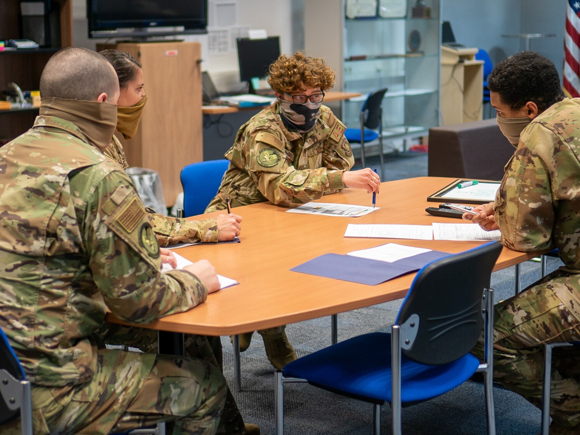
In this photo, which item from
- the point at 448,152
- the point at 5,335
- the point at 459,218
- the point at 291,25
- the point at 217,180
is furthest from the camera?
the point at 291,25

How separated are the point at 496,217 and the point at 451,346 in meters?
0.53

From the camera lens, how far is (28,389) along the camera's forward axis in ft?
4.98

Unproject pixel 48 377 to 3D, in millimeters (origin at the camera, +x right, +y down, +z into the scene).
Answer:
(-496, 327, 1575)

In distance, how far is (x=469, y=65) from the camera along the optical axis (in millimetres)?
8301

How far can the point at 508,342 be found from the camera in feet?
7.31

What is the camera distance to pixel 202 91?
5.85 meters

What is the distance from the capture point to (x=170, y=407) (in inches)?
66.6

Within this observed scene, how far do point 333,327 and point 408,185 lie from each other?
0.68 m

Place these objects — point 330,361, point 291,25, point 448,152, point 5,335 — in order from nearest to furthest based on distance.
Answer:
point 5,335 < point 330,361 < point 448,152 < point 291,25

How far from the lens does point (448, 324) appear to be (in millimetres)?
1839

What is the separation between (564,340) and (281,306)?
0.89m

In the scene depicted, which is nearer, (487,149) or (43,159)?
(43,159)

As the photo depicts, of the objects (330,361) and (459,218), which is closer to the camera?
(330,361)

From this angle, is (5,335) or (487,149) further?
(487,149)

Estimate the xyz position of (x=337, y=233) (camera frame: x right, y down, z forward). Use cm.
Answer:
(15, 5, 240)

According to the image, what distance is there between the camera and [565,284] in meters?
2.15

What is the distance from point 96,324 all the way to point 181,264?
391 millimetres

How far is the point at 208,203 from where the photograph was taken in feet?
10.3

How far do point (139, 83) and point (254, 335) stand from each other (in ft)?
5.03

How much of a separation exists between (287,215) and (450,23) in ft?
22.1

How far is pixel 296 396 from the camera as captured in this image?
2.82 metres

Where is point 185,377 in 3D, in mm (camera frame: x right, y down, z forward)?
(-236, 363, 1739)
